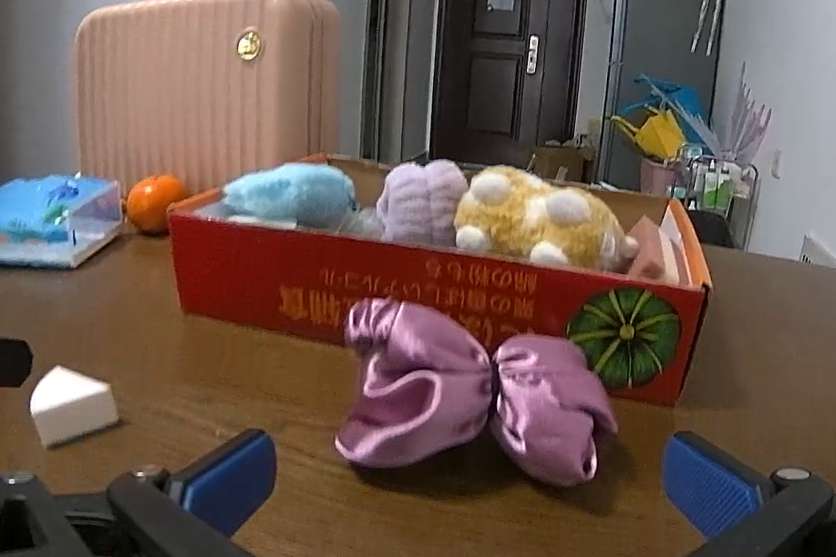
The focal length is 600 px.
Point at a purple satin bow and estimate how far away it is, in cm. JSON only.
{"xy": [432, 387], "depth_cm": 23.2}
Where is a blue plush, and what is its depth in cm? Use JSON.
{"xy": [299, 192], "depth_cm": 36.5}
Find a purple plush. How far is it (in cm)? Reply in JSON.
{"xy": [419, 203], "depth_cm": 37.7}
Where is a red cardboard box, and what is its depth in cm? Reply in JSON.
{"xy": [299, 282], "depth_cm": 33.8}
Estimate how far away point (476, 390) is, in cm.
23.4
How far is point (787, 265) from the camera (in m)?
0.580
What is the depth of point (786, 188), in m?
1.597
